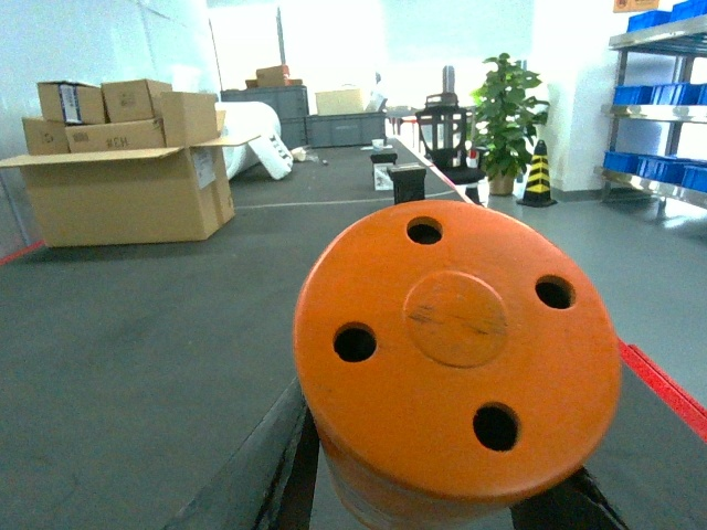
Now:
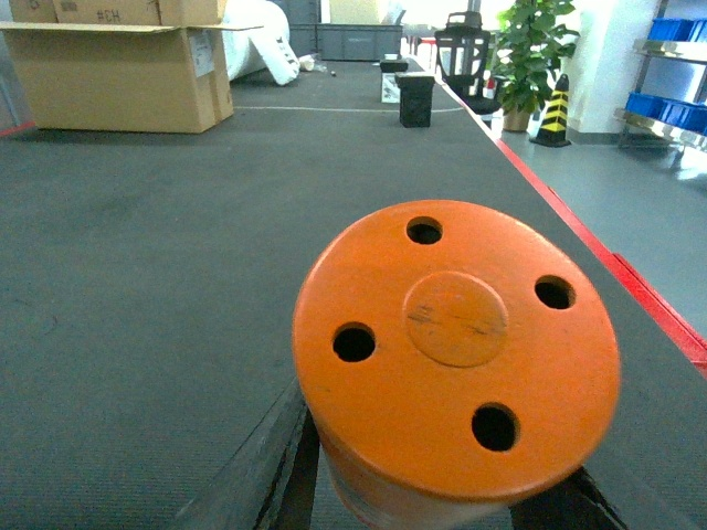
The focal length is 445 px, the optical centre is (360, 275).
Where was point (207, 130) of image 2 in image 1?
[211, 236]
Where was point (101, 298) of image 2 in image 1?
[121, 446]
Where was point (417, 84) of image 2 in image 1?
[409, 177]
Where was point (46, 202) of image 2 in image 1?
[60, 332]
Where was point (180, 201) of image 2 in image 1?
[192, 319]
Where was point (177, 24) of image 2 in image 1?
[181, 145]
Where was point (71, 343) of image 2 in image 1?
[93, 507]
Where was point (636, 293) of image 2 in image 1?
[664, 388]
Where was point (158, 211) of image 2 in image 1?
[171, 333]
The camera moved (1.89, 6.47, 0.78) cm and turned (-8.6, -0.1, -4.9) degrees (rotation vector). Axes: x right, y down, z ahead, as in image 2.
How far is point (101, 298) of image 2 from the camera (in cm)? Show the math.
Match in image 1: (121, 446)
Lens distortion: small
Corrected for the turn = (121, 446) rotated by (8.6, 0.1, 4.9) degrees = (121, 353)
Shift in y = 353 - 298 = 55 px
Pixels from centre = 353 - 275 = 78 px
Depth = (focal length * move down - pixels from centre * move ahead) / shift = (445 * 6.47 - 78 * 0.78) / 55 = (2879.15 - 60.84) / 55 = 2818.31 / 55 = 51.2 cm
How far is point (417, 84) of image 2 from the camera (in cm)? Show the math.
Match in image 1: (409, 177)
Lens distortion: small
Corrected for the turn = (409, 177) rotated by (8.6, 0.1, 4.9) degrees = (424, 109)
Shift in y = 109 - 84 = 25 px
Pixels from centre = 109 - 275 = -166 px
Depth = (focal length * move down - pixels from centre * move ahead) / shift = (445 * 6.47 - (-166) * 0.78) / 25 = (2879.15 - (-129.48)) / 25 = 3008.63 / 25 = 120.3 cm
